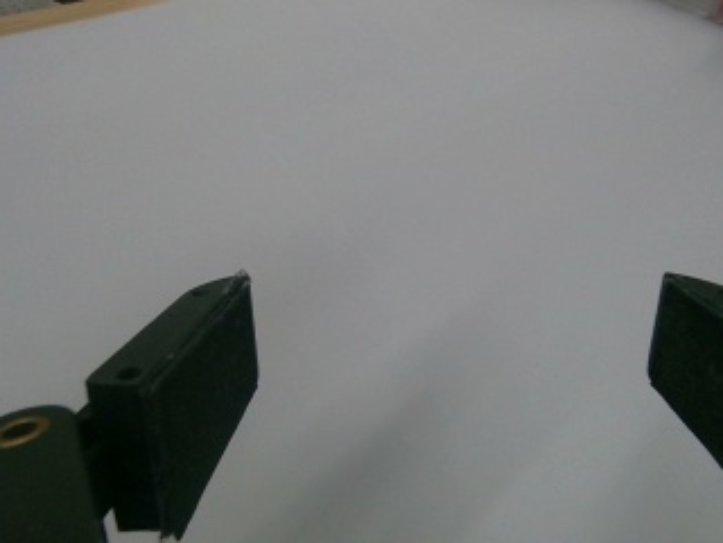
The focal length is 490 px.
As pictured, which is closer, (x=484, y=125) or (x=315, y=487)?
(x=315, y=487)

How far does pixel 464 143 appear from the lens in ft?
0.85

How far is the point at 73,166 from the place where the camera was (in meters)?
0.24

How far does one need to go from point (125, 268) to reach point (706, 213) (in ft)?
0.86

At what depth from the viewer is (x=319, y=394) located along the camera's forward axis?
0.542ft

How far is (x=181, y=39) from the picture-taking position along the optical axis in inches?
13.06

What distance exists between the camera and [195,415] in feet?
0.25

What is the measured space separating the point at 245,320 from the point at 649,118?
0.937 ft

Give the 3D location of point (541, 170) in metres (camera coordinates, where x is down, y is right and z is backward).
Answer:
(-0.052, 0.092, -0.244)

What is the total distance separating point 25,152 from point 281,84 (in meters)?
0.14

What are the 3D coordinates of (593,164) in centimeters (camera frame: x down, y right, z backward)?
(-5.7, 12.2, -24.9)

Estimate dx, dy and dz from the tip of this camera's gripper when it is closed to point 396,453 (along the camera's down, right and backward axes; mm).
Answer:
(49, -8, -39)

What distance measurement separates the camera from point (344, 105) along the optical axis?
0.28 m

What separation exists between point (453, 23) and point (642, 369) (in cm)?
29.2

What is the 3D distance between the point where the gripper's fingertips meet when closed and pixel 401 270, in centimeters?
8.9

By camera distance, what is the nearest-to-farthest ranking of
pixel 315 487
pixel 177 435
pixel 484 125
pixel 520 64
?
pixel 177 435, pixel 315 487, pixel 484 125, pixel 520 64

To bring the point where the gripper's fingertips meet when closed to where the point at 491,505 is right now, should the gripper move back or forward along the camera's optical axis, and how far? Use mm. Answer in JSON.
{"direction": "forward", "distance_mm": 29}

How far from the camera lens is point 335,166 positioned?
0.25 m

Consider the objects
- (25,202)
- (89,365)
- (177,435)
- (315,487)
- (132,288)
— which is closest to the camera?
(177,435)

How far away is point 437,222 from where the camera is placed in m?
0.22

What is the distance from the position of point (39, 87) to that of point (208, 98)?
9.5 centimetres

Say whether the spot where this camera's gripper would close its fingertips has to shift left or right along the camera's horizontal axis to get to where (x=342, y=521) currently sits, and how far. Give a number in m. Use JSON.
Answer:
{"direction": "left", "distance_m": 0.024}

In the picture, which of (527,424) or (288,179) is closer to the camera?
(527,424)

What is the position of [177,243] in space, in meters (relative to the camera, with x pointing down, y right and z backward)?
(-0.012, -0.076, -0.211)

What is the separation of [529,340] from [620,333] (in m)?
0.04

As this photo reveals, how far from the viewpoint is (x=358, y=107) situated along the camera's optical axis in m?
0.28

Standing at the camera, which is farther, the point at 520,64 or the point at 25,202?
the point at 520,64
